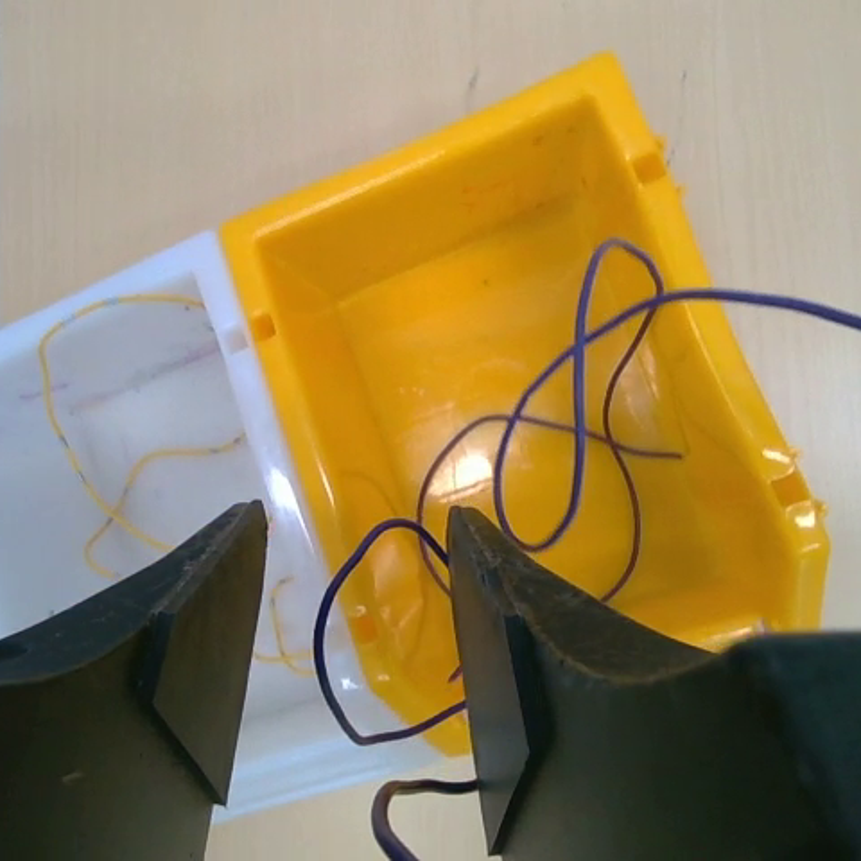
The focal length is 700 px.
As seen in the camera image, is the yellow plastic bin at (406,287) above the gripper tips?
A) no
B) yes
B
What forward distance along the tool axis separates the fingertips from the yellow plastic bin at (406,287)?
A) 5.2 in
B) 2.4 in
A
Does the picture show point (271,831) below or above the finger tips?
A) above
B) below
B
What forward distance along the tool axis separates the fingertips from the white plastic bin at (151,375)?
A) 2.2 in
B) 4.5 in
B
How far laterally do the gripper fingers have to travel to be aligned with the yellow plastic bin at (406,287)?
0.6 in to the right
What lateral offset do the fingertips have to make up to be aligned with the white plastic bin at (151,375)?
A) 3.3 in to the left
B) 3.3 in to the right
A
